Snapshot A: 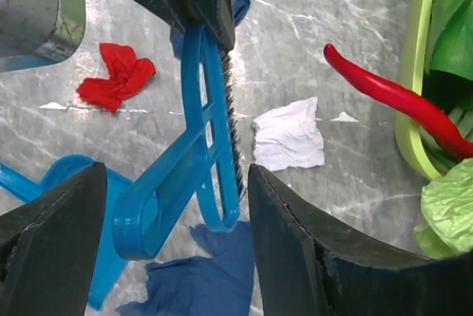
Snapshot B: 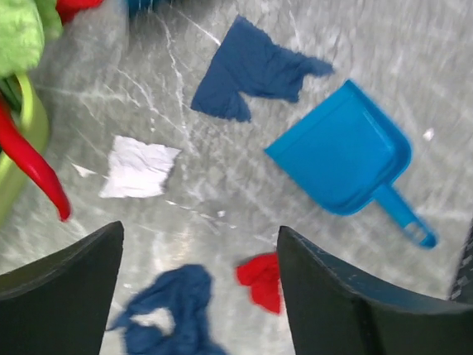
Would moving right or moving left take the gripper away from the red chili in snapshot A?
left
